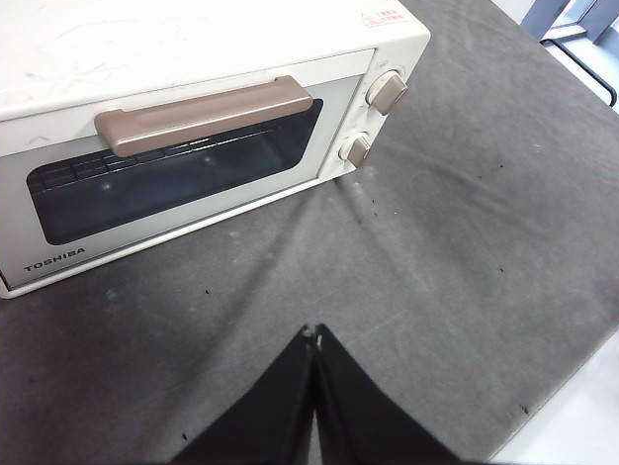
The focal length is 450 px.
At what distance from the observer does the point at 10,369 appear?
0.338 metres

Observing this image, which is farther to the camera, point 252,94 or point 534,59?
point 534,59

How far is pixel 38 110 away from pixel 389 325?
344 millimetres

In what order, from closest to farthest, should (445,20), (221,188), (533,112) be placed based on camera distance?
(221,188) < (533,112) < (445,20)

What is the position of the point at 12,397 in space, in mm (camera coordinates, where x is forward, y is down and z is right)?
(329, 119, -215)

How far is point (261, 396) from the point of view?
83 mm

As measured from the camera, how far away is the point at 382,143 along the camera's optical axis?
59.8 cm

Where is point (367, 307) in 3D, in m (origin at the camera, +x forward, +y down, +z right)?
(0.452, 0.075, 0.058)

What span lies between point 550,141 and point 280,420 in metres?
0.774

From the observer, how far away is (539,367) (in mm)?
470

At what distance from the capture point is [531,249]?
0.566 meters

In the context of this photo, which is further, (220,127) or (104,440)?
(104,440)

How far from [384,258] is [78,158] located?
319 millimetres

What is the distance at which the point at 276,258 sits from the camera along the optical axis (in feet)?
1.490

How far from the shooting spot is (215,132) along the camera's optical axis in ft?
0.916

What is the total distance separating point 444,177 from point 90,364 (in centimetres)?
46.2

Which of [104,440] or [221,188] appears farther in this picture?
[221,188]

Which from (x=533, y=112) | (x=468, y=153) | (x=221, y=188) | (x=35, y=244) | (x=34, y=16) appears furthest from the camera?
(x=533, y=112)

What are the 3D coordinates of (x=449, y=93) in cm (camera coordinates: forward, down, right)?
(71.2, -22.1, 22.2)

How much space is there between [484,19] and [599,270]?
568 millimetres

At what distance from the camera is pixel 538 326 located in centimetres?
50.0

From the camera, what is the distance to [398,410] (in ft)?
0.257

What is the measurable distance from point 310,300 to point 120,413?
0.613 feet
